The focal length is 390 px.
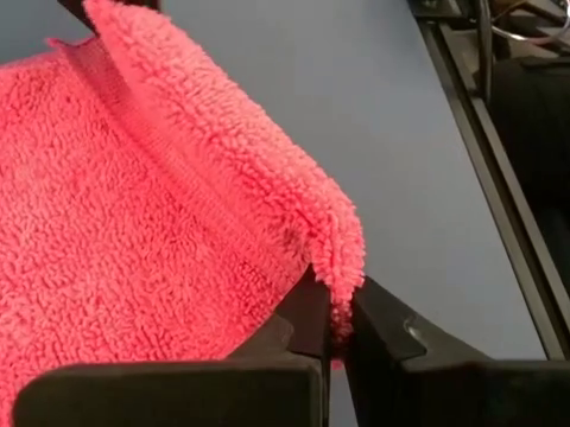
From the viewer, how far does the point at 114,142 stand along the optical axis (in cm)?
14.6

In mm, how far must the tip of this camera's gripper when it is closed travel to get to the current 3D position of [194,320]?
49

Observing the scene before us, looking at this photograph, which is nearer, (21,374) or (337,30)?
(21,374)

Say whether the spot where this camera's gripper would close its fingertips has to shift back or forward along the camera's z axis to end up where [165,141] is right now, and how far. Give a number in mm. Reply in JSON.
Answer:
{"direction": "forward", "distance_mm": 30}

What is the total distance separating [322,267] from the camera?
9.5 centimetres

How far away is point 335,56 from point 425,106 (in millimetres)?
50

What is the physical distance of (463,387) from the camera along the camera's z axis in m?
0.039

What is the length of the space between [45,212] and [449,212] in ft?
0.501

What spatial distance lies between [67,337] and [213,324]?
45 millimetres

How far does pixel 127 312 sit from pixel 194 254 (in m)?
0.028

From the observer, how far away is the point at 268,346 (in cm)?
6.2

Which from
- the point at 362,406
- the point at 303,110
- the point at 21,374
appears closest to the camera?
the point at 362,406

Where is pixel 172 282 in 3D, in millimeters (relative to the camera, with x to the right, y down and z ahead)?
(-37, 23, 130)

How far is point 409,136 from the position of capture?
0.171 meters

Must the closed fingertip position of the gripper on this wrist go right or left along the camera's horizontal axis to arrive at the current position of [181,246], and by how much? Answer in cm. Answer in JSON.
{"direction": "left", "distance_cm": 5.0}

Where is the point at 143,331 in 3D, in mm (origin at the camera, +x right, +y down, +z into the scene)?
(-45, 38, 124)

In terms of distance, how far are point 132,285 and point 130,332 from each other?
0.60 inches

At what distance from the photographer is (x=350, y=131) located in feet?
0.556

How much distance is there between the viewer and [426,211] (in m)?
0.157

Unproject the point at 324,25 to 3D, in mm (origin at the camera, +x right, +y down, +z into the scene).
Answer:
(20, -95, 193)

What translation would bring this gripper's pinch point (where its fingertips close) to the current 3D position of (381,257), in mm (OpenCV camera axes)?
(24, -3, 38)

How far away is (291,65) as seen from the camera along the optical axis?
181 millimetres

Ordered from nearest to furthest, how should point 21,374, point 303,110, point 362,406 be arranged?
point 362,406 → point 21,374 → point 303,110

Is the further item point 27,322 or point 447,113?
point 447,113

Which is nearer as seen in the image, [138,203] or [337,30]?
[138,203]

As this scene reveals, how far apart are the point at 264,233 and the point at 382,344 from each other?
0.212 feet

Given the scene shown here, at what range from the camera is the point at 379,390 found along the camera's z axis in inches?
2.63
